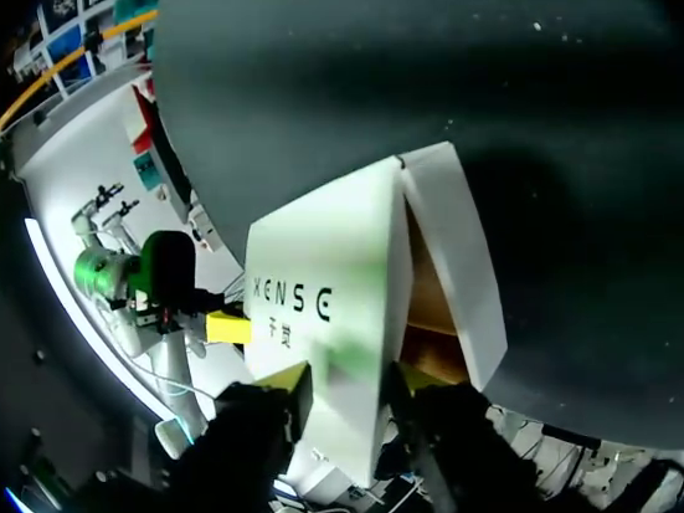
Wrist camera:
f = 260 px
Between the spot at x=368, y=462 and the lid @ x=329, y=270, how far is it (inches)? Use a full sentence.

The segment joining the lid @ x=329, y=270 and the spot at x=368, y=462 has a length of 4.1 in.

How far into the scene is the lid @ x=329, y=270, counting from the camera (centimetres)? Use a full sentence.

The distance between the lens and the lid @ x=329, y=270 is 12.6 cm.

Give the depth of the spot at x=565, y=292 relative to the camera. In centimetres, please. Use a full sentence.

From the lens, the spot at x=565, y=292 is about 9.5 cm away.

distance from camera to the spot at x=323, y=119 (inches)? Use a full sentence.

Along the camera's viewing axis, the spot at x=323, y=119 is 6.1 in out.

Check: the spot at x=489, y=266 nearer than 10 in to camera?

yes

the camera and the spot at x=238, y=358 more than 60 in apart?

yes

